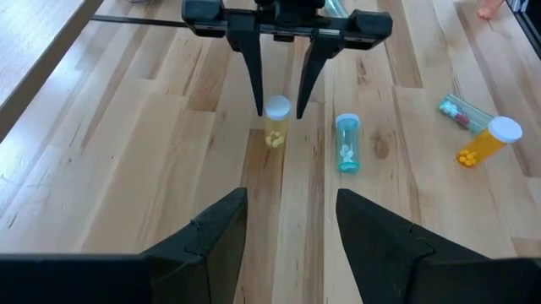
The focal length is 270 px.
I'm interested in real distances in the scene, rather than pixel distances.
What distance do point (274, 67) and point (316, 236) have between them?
232 mm

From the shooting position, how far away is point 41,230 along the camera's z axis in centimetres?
25.2

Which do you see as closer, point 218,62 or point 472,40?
point 218,62

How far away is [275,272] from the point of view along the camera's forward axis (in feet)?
0.788

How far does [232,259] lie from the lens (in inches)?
3.03

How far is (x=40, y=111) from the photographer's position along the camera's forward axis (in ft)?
1.066

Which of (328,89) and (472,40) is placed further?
(472,40)

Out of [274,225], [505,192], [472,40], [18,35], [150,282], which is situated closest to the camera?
[150,282]

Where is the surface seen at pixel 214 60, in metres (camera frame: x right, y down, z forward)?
(-0.080, -0.130, 0.379)

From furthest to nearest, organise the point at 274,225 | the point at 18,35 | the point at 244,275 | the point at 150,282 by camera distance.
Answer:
1. the point at 274,225
2. the point at 244,275
3. the point at 18,35
4. the point at 150,282

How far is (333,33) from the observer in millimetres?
239

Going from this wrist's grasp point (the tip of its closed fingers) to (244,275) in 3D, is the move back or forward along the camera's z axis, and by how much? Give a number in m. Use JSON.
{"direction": "forward", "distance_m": 0.128}

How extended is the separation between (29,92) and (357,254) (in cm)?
19.8

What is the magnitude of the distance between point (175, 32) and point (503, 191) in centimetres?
46.4

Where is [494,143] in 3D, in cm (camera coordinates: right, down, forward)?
(21.8, -1.0, 26.5)

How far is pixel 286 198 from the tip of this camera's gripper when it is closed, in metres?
0.169

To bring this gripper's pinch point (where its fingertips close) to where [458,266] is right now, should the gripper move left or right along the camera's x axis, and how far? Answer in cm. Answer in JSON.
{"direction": "right", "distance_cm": 2.4}

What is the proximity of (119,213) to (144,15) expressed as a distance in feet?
1.064

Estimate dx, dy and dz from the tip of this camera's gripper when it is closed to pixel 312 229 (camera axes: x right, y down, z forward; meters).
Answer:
(0.028, 0.052, 0.151)

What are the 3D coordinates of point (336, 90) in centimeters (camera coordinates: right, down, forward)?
(8.3, -8.2, 35.5)

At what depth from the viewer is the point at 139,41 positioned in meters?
0.395

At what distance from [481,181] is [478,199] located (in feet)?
0.077

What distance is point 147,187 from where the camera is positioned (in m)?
0.278

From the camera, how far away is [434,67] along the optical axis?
1.253ft

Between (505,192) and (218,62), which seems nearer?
(505,192)

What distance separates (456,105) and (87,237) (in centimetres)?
41.7

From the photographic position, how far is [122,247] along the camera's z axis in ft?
0.809
